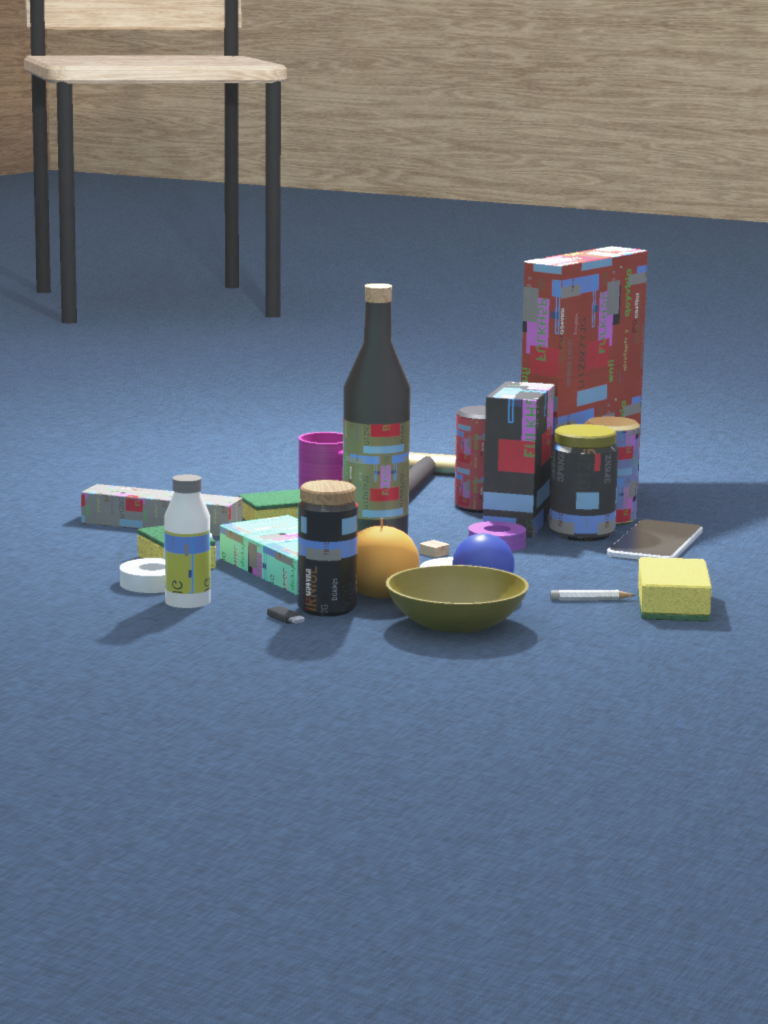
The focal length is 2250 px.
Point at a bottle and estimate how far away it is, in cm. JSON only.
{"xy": [187, 545], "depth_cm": 232.2}
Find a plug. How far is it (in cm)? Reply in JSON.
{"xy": [285, 615], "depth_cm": 228.7}
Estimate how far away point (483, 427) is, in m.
2.72
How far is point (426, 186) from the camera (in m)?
6.27
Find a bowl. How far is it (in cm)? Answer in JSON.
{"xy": [457, 589], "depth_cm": 234.7}
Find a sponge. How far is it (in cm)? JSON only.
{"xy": [674, 589], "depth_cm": 230.9}
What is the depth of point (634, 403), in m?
2.84
